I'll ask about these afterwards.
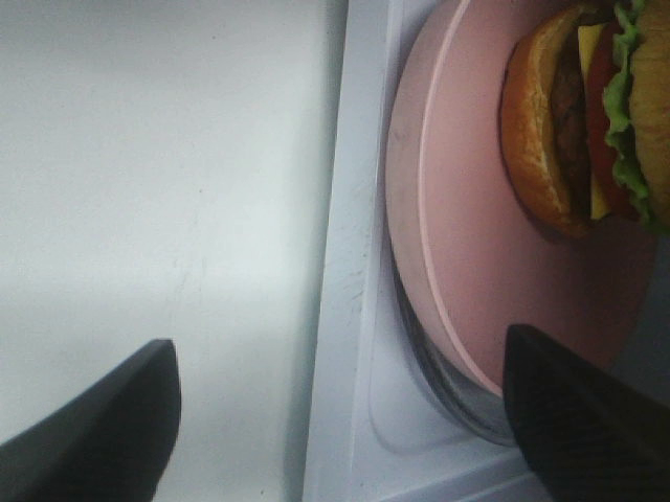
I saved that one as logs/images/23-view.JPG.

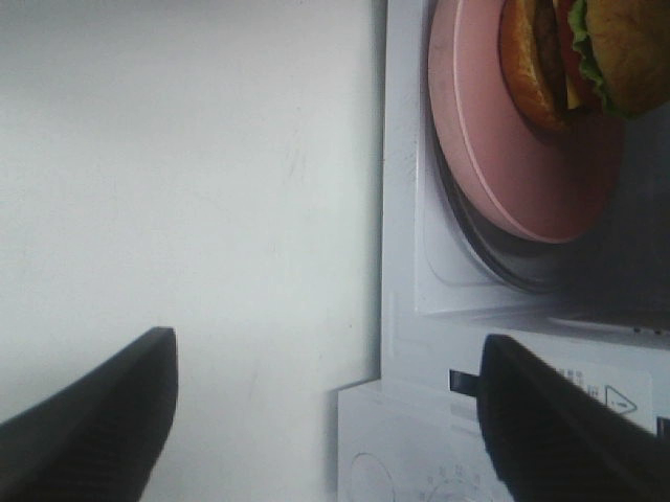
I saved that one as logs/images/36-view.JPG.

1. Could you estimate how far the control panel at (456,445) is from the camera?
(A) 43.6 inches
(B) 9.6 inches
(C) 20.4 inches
B
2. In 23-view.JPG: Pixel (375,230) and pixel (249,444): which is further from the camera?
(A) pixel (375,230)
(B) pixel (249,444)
B
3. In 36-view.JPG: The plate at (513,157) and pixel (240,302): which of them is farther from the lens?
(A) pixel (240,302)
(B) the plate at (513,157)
B
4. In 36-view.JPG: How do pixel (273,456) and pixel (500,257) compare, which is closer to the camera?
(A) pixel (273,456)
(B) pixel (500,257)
A
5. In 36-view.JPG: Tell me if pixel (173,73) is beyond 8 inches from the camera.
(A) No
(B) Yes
B
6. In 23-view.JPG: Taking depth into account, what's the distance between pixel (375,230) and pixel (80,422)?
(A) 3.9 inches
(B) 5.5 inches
B
